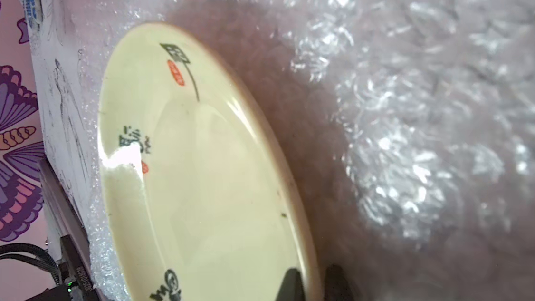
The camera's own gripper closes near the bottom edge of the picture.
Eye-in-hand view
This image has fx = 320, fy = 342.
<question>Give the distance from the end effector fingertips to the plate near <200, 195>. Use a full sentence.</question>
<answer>The Euclidean distance from the gripper fingertips to the plate near <200, 195> is 7.1 cm.</answer>
